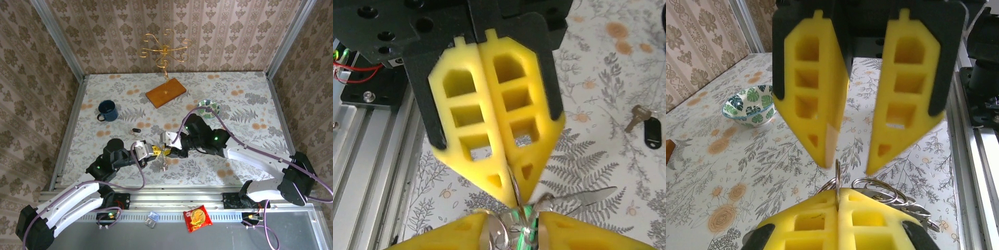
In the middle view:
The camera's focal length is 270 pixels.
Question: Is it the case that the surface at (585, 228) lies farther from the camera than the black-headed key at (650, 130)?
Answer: Nope

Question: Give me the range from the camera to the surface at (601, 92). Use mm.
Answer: Approximately 363 mm.

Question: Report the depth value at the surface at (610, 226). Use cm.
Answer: It's about 27.4 cm away.

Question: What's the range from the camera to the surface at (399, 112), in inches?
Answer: The surface at (399, 112) sits about 13.0 in away.

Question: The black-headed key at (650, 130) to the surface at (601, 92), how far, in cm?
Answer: ~8.1 cm

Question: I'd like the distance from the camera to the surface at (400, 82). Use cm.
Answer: Around 33.9 cm.

